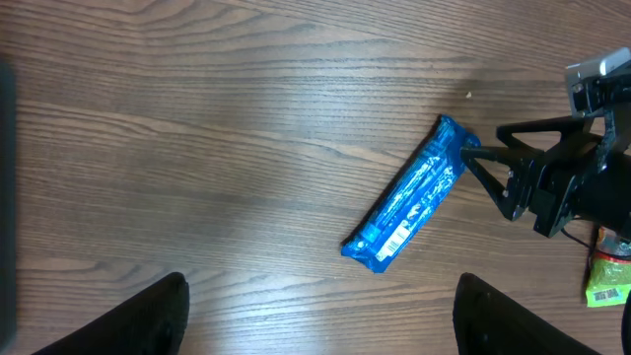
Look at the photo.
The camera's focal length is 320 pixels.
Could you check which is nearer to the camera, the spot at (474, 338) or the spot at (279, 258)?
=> The spot at (474, 338).
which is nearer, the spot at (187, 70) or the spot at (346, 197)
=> The spot at (187, 70).
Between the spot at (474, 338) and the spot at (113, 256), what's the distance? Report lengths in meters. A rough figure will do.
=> 0.38 m.
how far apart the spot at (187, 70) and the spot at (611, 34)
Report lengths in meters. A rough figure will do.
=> 0.50 m.
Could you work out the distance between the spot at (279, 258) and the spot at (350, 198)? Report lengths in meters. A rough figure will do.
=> 0.11 m.
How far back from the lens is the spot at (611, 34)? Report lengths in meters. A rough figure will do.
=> 0.39 m.
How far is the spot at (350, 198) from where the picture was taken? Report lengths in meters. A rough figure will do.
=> 0.38 m.
